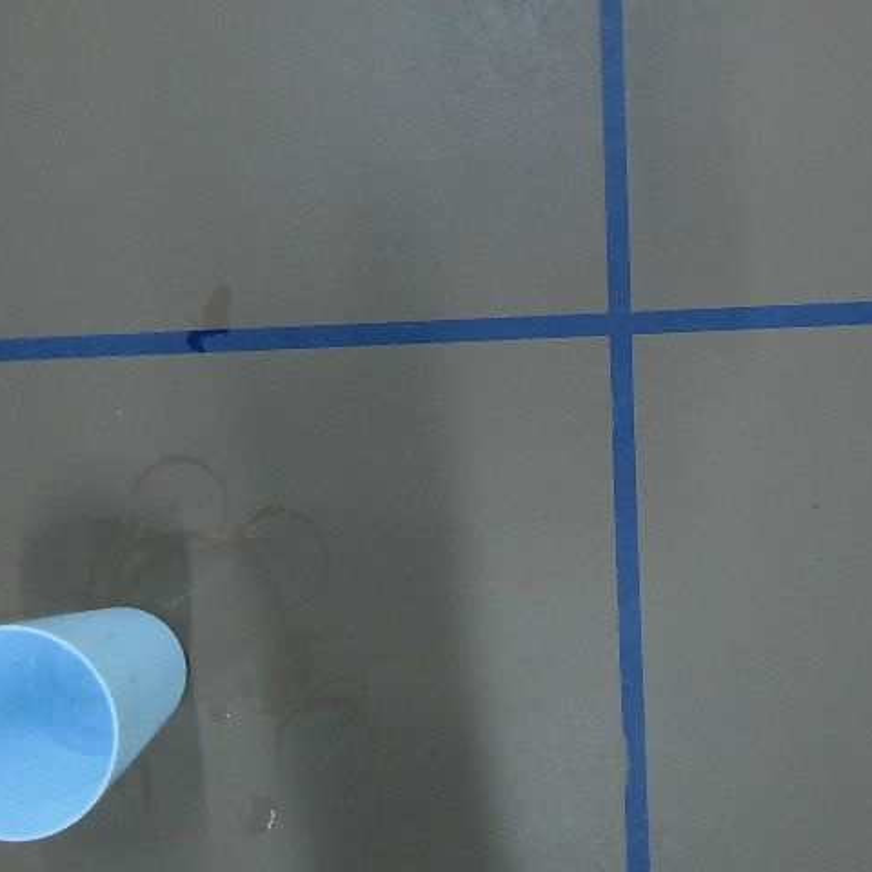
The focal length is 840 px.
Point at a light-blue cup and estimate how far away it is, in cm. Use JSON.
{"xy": [55, 700], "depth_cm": 36.1}
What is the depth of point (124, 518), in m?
0.377
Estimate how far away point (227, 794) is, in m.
0.377
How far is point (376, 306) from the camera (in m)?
0.372
